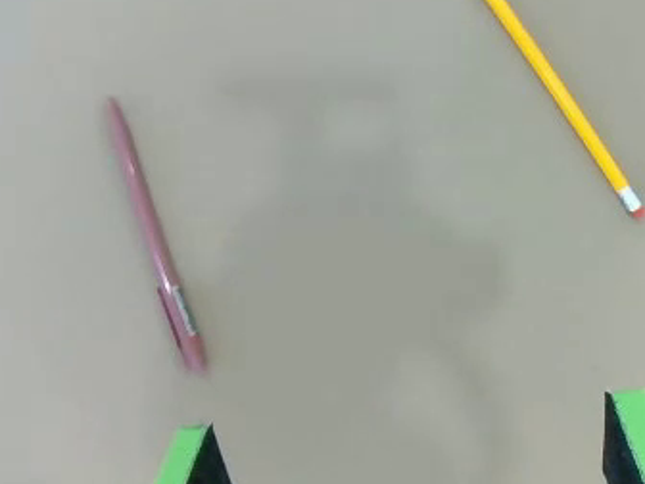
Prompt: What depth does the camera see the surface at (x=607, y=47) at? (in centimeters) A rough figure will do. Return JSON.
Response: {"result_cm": 33}

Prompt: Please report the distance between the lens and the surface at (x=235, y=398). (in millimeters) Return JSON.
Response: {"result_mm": 358}

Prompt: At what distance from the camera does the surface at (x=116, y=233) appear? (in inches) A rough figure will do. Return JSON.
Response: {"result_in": 14}

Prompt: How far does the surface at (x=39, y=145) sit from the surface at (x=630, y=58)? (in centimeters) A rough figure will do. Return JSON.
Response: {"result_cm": 31}

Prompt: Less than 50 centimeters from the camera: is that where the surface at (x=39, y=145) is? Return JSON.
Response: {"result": true}

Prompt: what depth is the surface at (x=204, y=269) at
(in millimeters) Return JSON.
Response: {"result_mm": 351}

